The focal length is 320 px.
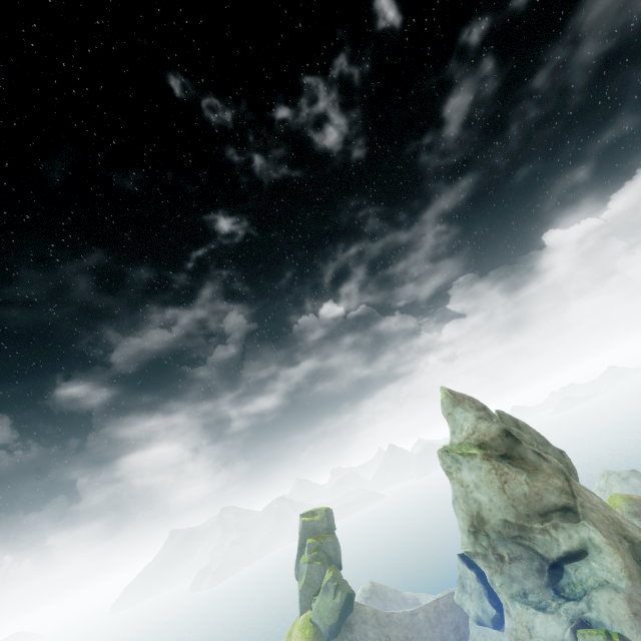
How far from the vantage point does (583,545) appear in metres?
29.0

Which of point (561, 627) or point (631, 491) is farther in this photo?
point (631, 491)

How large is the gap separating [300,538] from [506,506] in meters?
42.7

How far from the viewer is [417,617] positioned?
51312 mm

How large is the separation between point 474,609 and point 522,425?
26238 millimetres

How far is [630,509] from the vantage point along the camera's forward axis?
156 feet

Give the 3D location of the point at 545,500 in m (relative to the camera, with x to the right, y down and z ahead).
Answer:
(22.36, 17.88, 31.88)

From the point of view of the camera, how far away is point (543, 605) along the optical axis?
94.7ft

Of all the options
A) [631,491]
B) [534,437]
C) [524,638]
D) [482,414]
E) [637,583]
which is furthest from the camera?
[631,491]

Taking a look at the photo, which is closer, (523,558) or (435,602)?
(523,558)

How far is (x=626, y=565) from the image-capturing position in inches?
1045

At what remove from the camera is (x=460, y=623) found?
1864 inches

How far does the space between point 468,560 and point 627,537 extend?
26.9 meters

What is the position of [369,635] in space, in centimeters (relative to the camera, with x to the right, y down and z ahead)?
(748, 4850, 4934)

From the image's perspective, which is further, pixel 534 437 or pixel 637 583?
pixel 534 437

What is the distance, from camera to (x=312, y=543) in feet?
195

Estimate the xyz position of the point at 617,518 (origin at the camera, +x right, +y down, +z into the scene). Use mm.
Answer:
(28144, 18747, 30375)

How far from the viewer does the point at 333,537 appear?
59.3m

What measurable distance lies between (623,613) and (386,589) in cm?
5847

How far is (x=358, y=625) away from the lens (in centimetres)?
5066

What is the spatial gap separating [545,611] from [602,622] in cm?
427

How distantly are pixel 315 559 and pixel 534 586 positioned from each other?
127ft

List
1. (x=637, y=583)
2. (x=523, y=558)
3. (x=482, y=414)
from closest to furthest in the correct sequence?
(x=637, y=583)
(x=523, y=558)
(x=482, y=414)
